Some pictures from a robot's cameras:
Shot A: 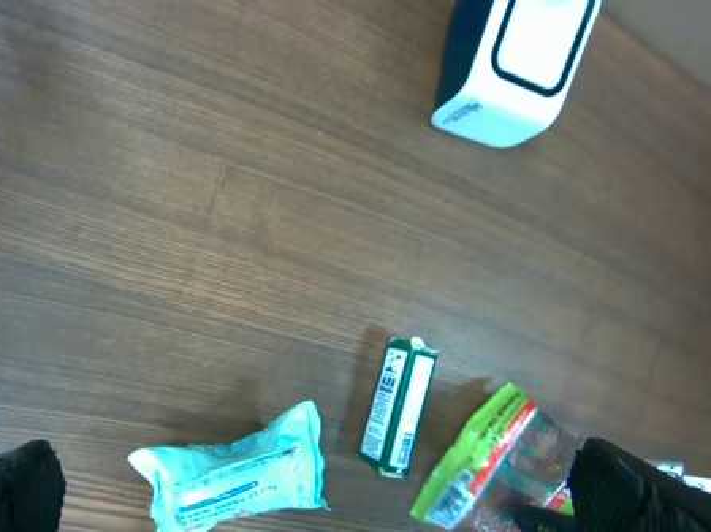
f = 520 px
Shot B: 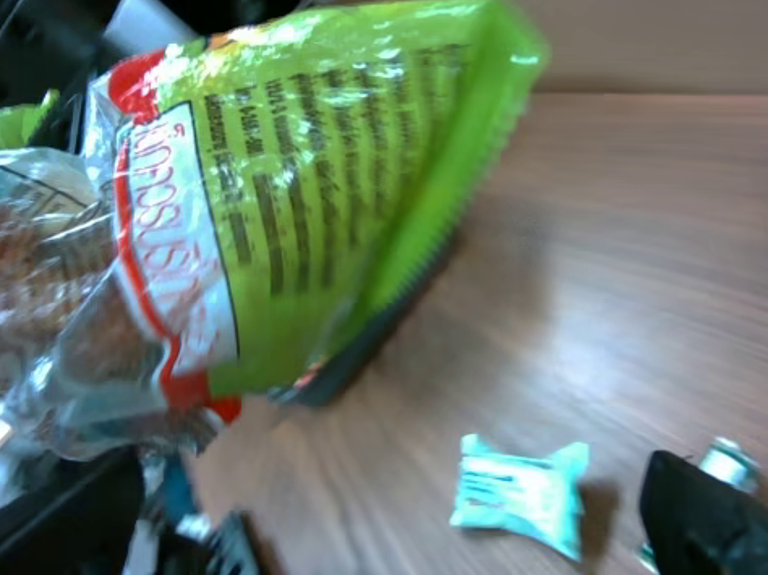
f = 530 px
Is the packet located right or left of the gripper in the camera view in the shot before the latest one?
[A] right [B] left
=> B
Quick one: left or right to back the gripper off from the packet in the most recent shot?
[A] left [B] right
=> A
